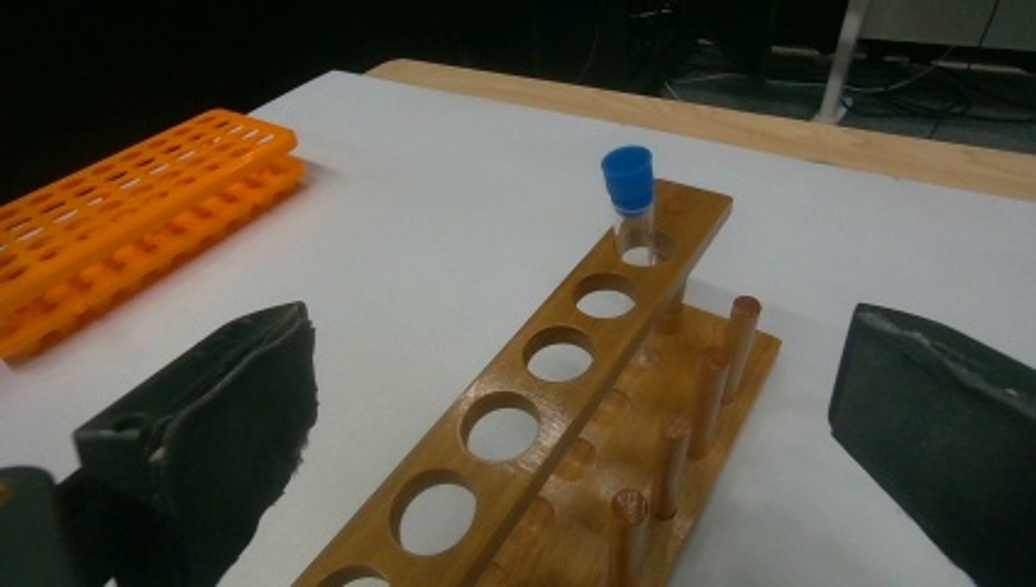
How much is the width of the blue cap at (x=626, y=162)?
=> 1.4 cm
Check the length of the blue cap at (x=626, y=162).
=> 2.1 cm
